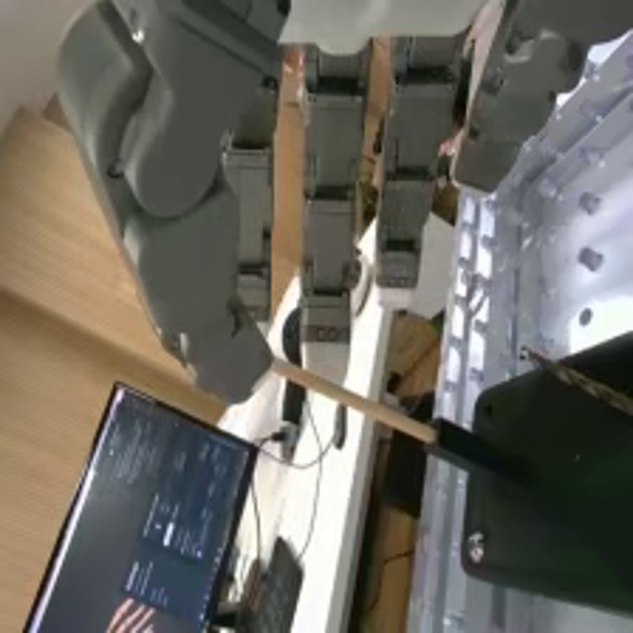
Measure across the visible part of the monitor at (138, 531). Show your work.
Real span ~ 31.8 cm
Edges: (72, 507), (226, 564)
Apparent span = sqrt((226 - 72)**2 + (564 - 507)**2) = 164 px
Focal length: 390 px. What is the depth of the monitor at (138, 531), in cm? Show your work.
Distance = focal length * real span / apparent span = 390 * 31.8 / 164 = 75.6 cm
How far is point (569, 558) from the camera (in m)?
0.14
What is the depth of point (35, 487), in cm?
216.9
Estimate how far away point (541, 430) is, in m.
0.16
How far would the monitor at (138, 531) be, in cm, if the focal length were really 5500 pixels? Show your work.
Distance = focal length * real span / apparent span = 5500 * 31.8 / 164 = 1066.5 cm
